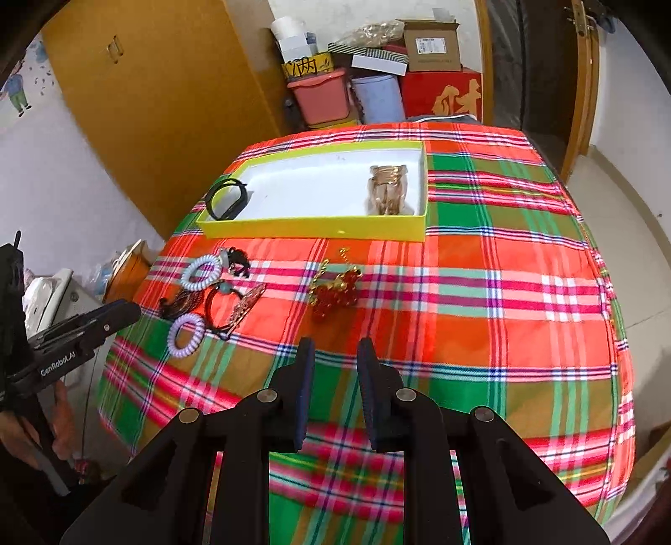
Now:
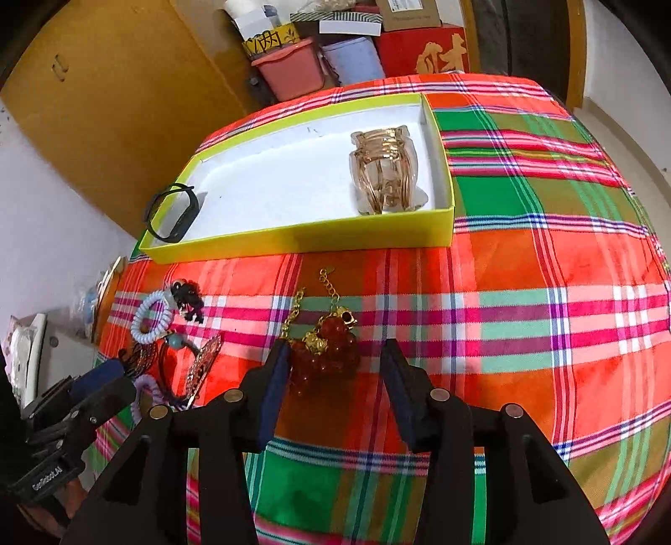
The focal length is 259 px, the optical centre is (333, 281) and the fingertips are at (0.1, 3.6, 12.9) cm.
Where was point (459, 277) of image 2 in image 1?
[428, 259]
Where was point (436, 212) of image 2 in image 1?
[414, 217]
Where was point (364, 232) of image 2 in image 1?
[370, 226]
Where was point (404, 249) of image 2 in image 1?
[395, 241]
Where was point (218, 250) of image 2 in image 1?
[265, 229]
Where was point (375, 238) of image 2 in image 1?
[377, 231]
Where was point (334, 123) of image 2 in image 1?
[357, 155]
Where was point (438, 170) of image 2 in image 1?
[423, 196]
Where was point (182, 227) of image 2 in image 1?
[233, 212]
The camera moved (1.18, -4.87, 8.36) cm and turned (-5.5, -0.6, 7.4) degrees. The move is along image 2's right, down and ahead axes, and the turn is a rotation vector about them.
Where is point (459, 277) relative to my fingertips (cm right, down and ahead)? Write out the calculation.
In image 1: (428, 259)
Lens distortion: small
Corrected for the turn = (428, 259) rotated by (5.5, 0.6, -7.4) degrees = (427, 221)
Shift in y = 221 - 277 = -56 px
Pixels from centre = 221 - 281 = -60 px
Depth = (focal length * move down - pixels from centre * move ahead) / shift = (259 * (-4.87) - (-60) * 8.36) / (-56) = (-1261.33 - (-501.6)) / (-56) = -759.73 / (-56) = 13.6 cm
Right of the camera ≈ 7.3 cm
Down from the camera ≈ -0.2 cm
From the fingertips = (right, down, depth) - fingertips = (7.3, -0.2, 13.6) - (0.1, 3.6, 12.9) = (7.2, -3.8, 0.7) cm
If I closed now, would that point be between the fingertips? no
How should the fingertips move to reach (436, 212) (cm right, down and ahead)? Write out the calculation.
In image 1: (414, 217)
Lens distortion: small
Corrected for the turn = (414, 217) rotated by (5.5, 0.6, -7.4) degrees = (409, 179)
Shift in y = 179 - 212 = -33 px
Pixels from centre = 179 - 281 = -102 px
Depth = (focal length * move down - pixels from centre * move ahead) / shift = (259 * (-4.87) - (-102) * 8.36) / (-33) = (-1261.33 - (-852.72)) / (-33) = -408.61 / (-33) = 12.4 cm
Right of the camera ≈ 5.3 cm
Down from the camera ≈ -3.6 cm
From the fingertips = (right, down, depth) - fingertips = (5.3, -3.6, 12.4) - (0.1, 3.6, 12.9) = (5.2, -7.2, -0.5) cm
If I closed now, would that point be between the fingertips? no
